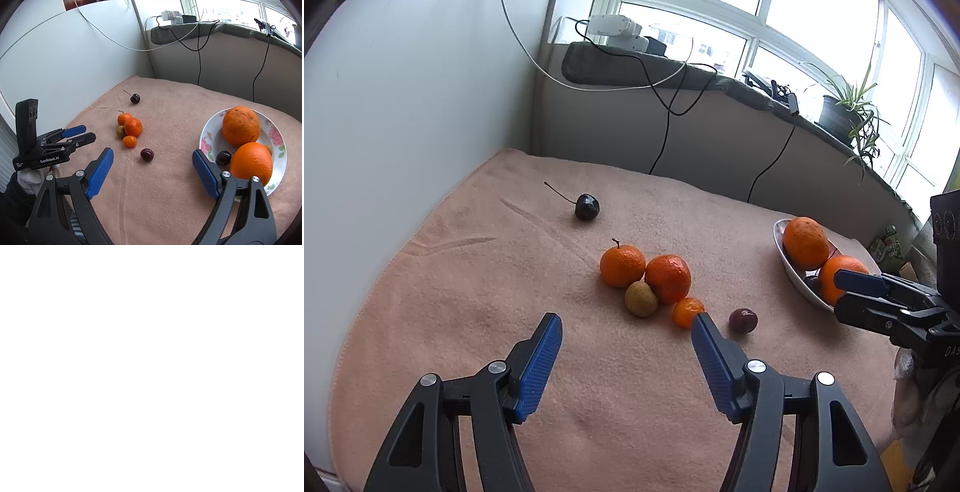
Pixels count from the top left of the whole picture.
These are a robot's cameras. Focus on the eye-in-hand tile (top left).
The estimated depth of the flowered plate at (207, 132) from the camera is 179 mm.
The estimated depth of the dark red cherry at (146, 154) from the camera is 190 mm.
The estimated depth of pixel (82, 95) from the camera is 354 mm.
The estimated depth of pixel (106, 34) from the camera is 331 mm.
